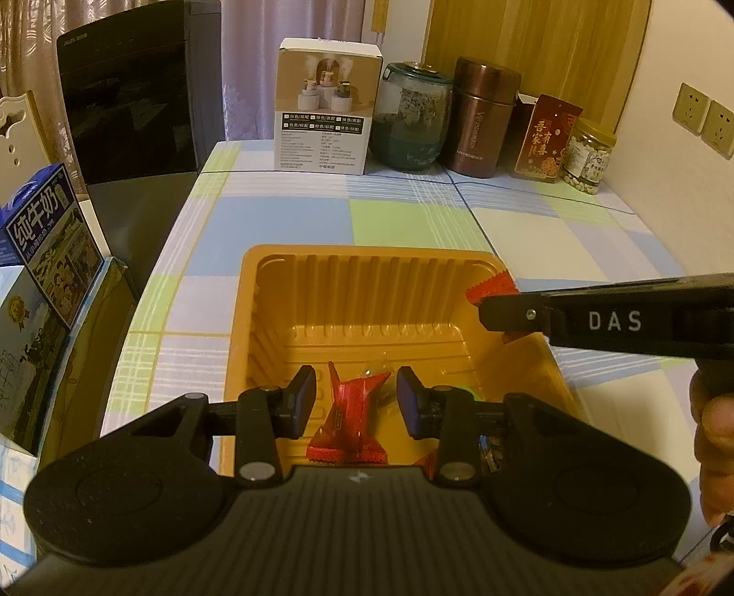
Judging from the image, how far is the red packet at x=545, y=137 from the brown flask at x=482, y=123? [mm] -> 137
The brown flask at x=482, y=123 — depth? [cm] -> 47.2
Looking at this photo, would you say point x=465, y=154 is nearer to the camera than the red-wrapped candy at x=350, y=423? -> no
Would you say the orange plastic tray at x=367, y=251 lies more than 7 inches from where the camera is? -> yes
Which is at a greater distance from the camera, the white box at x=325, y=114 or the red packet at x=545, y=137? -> red packet
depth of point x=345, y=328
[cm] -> 29.0
